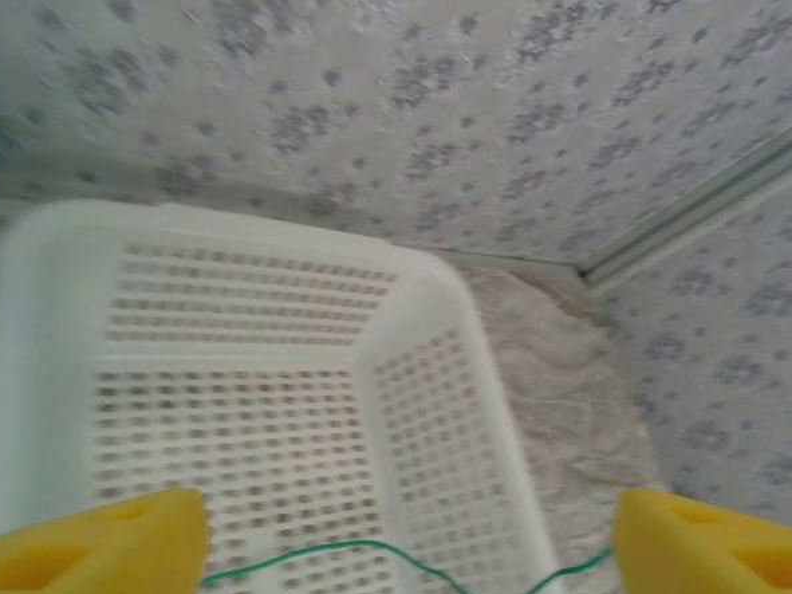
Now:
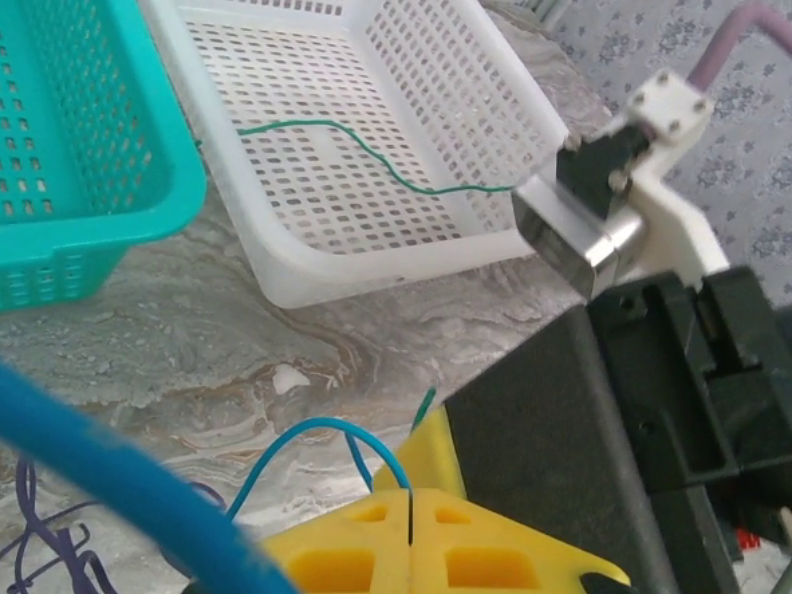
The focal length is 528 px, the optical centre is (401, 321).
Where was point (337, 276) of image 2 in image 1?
out of view
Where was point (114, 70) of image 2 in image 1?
out of view
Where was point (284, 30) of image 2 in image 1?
[268, 368]
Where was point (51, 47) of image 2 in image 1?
out of view
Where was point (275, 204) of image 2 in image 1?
out of view
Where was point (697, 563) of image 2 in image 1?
moved
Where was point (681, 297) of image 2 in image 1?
moved
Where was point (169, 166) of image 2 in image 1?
out of view
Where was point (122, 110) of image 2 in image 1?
out of view
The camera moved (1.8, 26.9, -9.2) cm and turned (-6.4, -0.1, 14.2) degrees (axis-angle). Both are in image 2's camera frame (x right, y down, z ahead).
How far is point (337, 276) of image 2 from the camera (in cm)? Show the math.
In image 1: out of view, so can't triangulate
Estimated depth ≈ 22.9 cm
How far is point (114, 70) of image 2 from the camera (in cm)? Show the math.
In image 1: out of view, so can't triangulate
Estimated depth ≈ 24.8 cm
